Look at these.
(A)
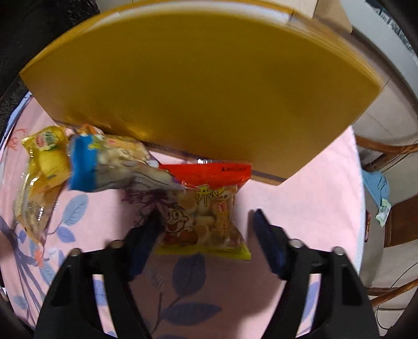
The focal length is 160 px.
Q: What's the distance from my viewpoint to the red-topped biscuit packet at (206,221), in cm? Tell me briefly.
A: The red-topped biscuit packet at (206,221) sits about 10.3 centimetres away.
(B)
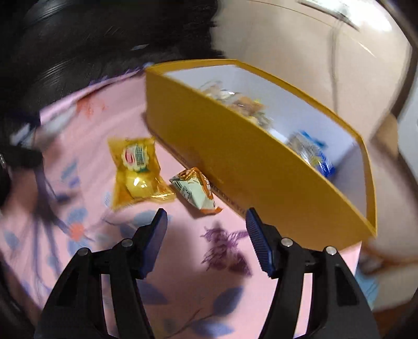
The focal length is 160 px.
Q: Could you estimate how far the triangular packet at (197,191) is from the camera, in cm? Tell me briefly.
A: Roughly 16.3 centimetres.
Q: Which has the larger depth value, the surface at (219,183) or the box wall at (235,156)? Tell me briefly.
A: My answer is the surface at (219,183).
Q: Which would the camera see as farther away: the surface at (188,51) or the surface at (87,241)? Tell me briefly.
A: It's the surface at (188,51).
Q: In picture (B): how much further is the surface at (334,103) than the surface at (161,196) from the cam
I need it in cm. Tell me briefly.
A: It's 12.2 centimetres farther away.
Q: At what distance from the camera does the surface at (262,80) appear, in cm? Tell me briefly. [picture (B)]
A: Estimated at 28.6 centimetres.
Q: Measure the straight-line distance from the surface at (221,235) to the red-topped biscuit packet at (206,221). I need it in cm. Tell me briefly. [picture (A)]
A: That's roughly 1.4 centimetres.
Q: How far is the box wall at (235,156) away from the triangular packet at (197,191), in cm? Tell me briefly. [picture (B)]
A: It comes to 5.2 centimetres.
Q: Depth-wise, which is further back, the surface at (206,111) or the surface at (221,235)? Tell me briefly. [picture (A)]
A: The surface at (221,235) is the farther one.
